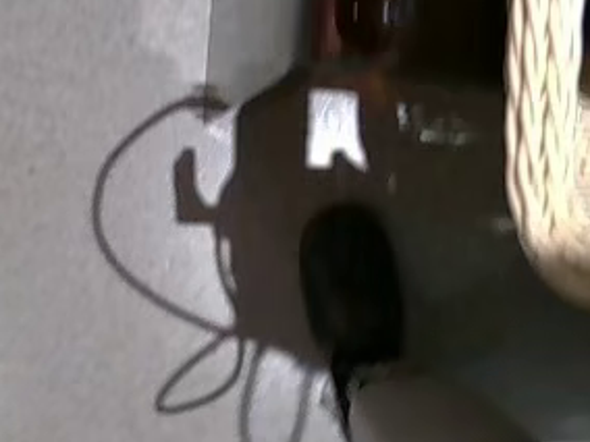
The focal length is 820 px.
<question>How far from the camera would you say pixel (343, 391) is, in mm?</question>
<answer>548 millimetres</answer>
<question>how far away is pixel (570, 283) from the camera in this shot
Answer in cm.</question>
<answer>25.9 centimetres</answer>
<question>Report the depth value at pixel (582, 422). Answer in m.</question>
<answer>0.560 metres</answer>
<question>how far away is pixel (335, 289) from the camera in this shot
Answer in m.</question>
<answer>0.537 metres</answer>
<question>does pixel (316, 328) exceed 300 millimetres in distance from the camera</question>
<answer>Yep</answer>
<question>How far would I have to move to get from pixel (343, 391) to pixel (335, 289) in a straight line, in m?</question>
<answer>0.071 metres</answer>
